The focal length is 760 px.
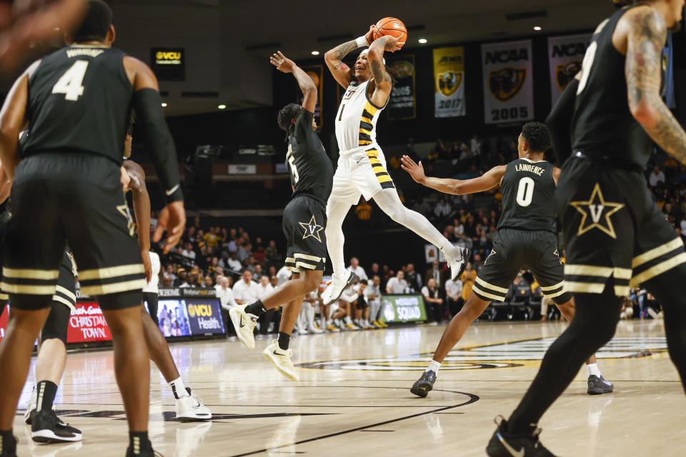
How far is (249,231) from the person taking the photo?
95.5 feet

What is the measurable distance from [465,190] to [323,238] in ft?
4.37

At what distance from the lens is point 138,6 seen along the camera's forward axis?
24.6 meters

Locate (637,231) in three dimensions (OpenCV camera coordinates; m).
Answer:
(1.17, 0.01, 3.04)

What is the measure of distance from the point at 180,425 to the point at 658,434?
2.60 metres

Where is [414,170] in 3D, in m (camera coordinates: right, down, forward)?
(0.58, -0.47, 6.16)

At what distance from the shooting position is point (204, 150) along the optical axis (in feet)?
102

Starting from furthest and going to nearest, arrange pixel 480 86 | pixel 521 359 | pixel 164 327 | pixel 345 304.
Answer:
pixel 480 86 → pixel 345 304 → pixel 164 327 → pixel 521 359

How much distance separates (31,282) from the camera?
2961 millimetres

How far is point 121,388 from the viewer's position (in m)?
2.96

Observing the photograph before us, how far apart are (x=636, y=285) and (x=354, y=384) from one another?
3.67 metres

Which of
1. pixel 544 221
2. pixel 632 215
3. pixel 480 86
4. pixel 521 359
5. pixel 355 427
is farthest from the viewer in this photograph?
pixel 480 86

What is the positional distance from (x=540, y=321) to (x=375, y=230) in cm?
826

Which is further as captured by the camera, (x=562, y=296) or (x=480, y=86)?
(x=480, y=86)

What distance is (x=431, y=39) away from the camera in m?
26.5

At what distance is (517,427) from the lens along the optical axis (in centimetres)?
301

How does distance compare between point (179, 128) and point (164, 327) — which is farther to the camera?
point (179, 128)

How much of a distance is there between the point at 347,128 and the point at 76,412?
342cm

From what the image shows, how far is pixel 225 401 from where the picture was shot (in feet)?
18.4

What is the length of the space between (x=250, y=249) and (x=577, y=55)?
12482 mm

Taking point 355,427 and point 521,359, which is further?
point 521,359

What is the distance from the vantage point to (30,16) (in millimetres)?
18531

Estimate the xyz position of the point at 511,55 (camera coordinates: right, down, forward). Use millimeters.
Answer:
(5570, -5735, 25312)
